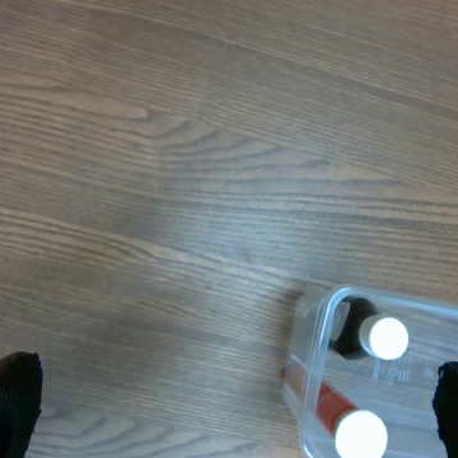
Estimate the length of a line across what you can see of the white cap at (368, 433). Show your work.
Actual size ≈ 3.2 cm
Edges: (335, 433), (387, 433)
Size in the image = 387 - 335 = 52 px
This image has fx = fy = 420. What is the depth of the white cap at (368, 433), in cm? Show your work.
Depth = focal length × actual size / size in the image = 420 × 3.2 / 52 = 25.8 cm
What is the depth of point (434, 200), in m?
0.436
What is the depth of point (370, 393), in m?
0.408
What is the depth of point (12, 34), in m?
0.378
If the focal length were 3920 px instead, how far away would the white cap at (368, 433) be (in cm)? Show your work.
Depth = focal length × actual size / size in the image = 3920 × 3.2 / 52 = 241.2 cm
